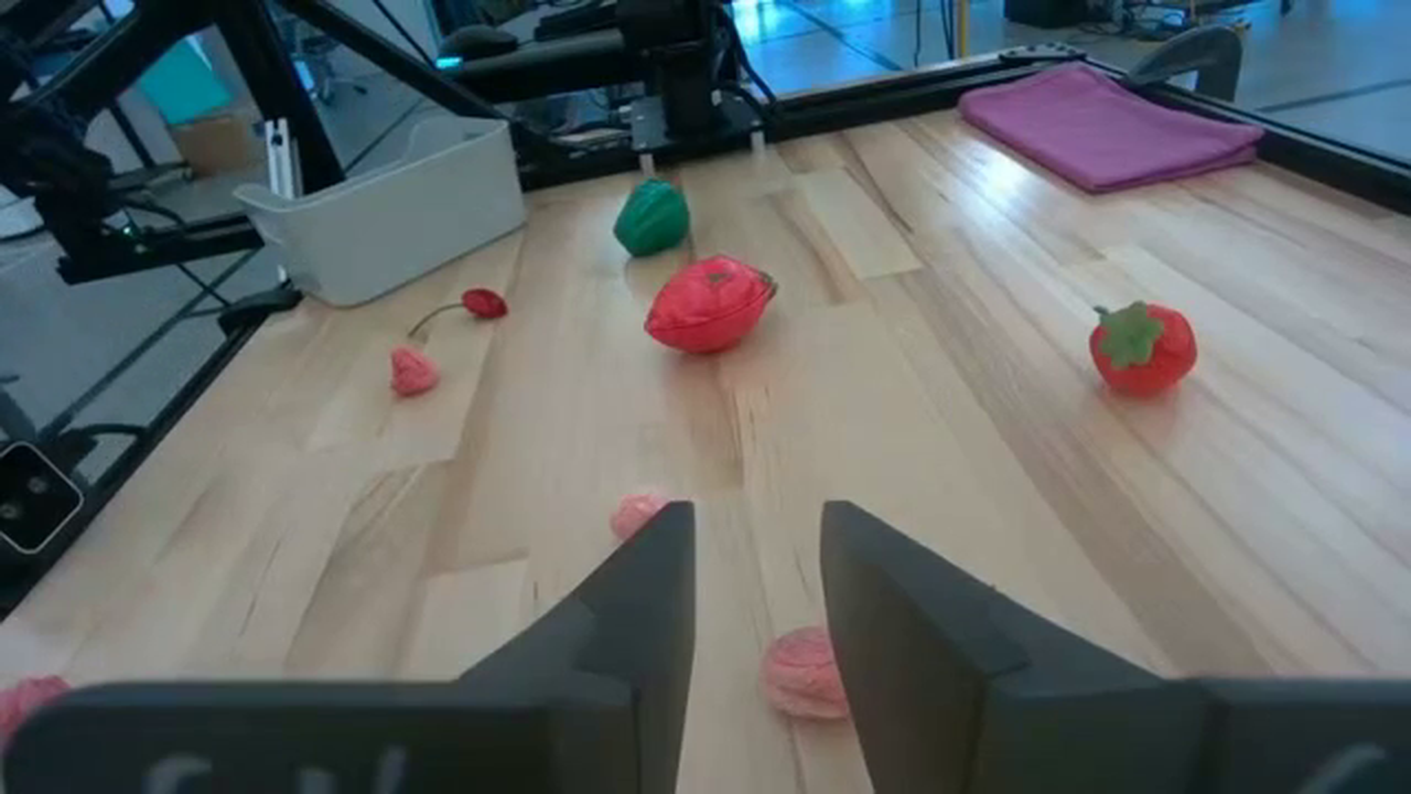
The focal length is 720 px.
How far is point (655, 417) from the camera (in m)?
0.359
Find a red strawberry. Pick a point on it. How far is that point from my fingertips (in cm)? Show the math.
Where the fingertips would meet: pixel (770, 522), depth: about 10.9 cm
Red strawberry: pixel (1143, 338), depth: about 28.8 cm
Ahead = object depth - fingertip depth = 28.8 - 10.9 = 17.9 cm
Right of the fingertips: about 16.9 cm
Down from the fingertips: about -4.4 cm
Total distance = sqrt(ahead^2 + right^2 + down^2) = sqrt(17.9^2 + 16.9^2 + (-4.4)^2) = 25.0 cm
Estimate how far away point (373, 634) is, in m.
0.274
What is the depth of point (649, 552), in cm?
8.5
